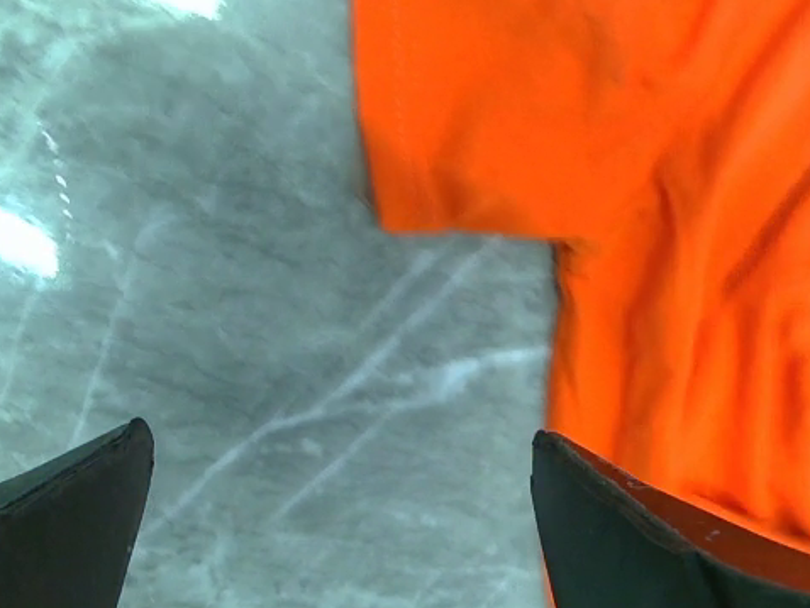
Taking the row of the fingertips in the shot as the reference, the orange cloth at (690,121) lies above it.
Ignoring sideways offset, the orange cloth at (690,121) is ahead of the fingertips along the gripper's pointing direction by 0.114 metres.
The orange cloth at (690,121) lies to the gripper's right.
